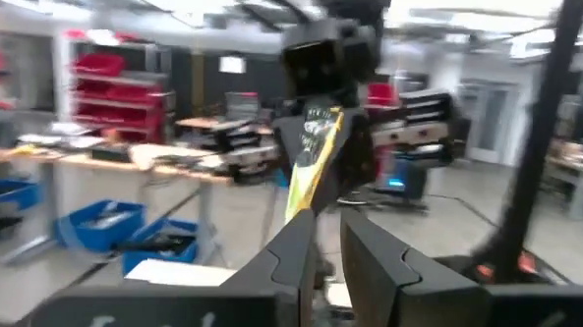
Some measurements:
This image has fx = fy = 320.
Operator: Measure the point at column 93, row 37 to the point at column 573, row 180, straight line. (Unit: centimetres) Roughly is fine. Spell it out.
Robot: Six hundred ninety-seven centimetres
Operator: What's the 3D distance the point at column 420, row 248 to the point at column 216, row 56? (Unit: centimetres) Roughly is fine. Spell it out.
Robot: Three hundred seventy-nine centimetres
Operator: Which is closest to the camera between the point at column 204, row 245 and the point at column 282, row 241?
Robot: The point at column 282, row 241
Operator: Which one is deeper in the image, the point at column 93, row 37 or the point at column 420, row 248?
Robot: The point at column 93, row 37
